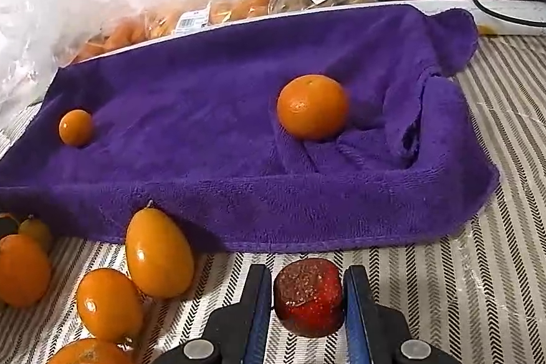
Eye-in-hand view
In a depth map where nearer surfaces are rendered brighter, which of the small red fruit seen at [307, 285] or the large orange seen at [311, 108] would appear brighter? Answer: the small red fruit
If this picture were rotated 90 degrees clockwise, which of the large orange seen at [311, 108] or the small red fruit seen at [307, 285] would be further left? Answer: the small red fruit
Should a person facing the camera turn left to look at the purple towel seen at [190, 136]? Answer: no
